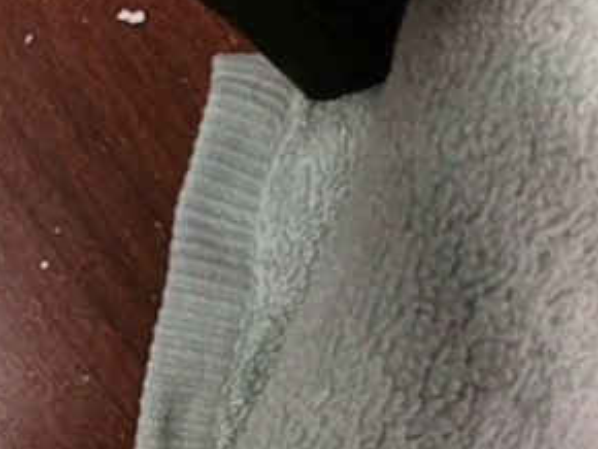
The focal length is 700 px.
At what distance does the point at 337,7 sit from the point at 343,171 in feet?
0.09

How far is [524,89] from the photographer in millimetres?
81

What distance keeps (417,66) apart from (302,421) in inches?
1.91

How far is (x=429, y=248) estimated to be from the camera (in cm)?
8.4

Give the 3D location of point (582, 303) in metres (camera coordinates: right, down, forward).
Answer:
(0.035, 0.010, 0.081)

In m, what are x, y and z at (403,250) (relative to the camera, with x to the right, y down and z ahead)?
(0.013, 0.003, 0.086)

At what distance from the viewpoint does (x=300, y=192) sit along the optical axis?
119 mm

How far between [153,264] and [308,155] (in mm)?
33

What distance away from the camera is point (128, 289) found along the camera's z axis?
121 mm

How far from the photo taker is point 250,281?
120 mm

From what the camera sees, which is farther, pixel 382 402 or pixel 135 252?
pixel 135 252

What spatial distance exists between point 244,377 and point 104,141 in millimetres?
49

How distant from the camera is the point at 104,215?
121mm

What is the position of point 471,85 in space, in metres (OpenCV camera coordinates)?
(0.021, -0.017, 0.084)

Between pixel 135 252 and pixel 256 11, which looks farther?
pixel 135 252

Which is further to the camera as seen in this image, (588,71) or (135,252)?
(135,252)

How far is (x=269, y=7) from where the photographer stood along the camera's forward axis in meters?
0.09

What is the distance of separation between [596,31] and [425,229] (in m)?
0.03

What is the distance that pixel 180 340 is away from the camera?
0.12 meters

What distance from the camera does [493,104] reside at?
83 mm
